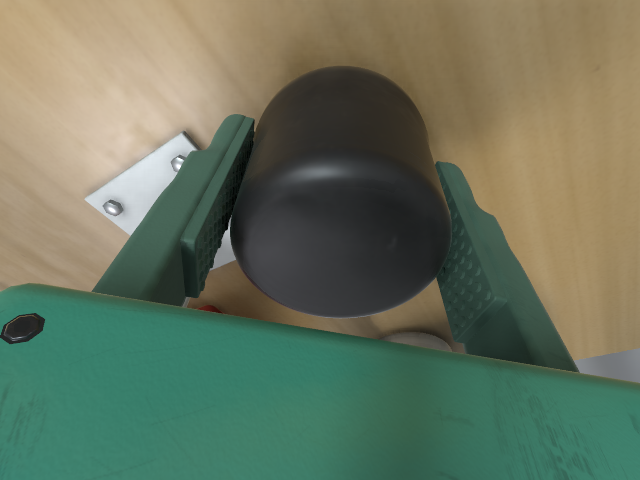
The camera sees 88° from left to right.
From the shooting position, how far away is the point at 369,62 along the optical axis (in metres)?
0.137

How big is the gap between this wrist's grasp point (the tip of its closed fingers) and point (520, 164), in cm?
9.3

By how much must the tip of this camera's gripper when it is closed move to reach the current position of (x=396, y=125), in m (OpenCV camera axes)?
(0.013, 0.001, -0.043)

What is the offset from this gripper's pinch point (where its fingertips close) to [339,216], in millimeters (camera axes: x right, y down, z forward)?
(-4, 29, -53)

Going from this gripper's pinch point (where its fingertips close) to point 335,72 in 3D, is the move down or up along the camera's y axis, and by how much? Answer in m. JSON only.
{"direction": "up", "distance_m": 0.024}

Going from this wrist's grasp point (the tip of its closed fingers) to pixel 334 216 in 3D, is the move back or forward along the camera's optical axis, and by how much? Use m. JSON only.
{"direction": "back", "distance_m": 0.053}

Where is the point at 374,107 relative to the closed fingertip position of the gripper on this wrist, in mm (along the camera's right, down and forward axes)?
(7, -5, -40)

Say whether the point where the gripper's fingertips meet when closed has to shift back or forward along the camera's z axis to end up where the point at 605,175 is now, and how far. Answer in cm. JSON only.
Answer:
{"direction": "forward", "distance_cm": 2.5}

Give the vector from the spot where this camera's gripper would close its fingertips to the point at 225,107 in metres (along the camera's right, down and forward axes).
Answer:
(-0.053, -0.026, 0.011)

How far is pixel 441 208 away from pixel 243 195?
0.054 m

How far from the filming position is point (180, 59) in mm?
140

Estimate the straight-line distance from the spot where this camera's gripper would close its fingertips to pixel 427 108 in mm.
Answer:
46

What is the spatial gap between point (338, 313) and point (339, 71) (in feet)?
0.282

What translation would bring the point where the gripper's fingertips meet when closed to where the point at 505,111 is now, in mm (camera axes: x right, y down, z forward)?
(73, -22, 6)

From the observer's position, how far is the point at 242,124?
120 millimetres

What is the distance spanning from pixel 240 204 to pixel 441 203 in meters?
0.055

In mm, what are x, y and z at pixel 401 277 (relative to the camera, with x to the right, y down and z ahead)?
(25, 12, 104)

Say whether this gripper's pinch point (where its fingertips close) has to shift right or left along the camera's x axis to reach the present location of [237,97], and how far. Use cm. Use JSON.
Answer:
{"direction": "left", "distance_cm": 4.6}

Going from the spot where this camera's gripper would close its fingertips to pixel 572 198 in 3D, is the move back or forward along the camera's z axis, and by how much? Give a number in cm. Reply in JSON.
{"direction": "forward", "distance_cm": 3.5}

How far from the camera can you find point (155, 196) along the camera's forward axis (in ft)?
0.604
